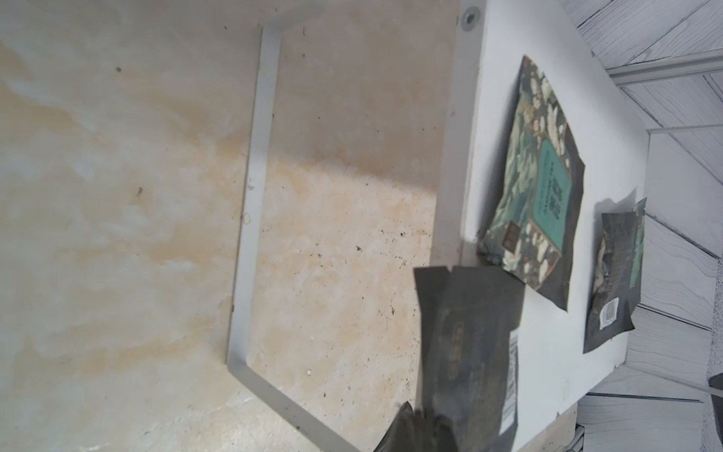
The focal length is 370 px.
The z-distance from the camera to the point at 514,254 is 13.5 cm.
From the lens, the point at 310,105 is about 26.3 cm away.
In the depth comparison of the point at 409,211 and the point at 274,96, the closer one is the point at 274,96.
The estimated depth of the point at 293,322 from the camera is 27.2 cm.
In this image, the depth of the point at 20,113 is roughly 17.7 cm.
From where the picture was taken, the point at 696,61 is about 59.4 cm away.
